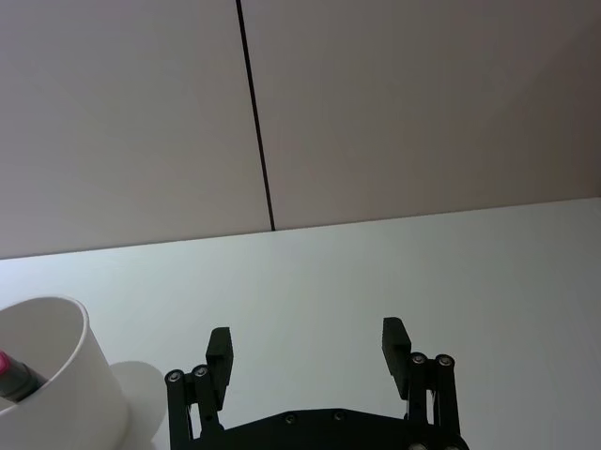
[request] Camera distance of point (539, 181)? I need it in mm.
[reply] Approx. 521 mm.
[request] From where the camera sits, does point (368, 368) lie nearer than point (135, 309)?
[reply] Yes.
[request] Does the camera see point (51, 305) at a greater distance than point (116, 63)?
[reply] No.
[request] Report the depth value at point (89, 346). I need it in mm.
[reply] Approx. 259 mm.
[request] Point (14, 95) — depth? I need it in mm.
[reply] Approx. 396 mm.
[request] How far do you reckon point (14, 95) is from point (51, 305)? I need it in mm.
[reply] Approx. 261 mm.
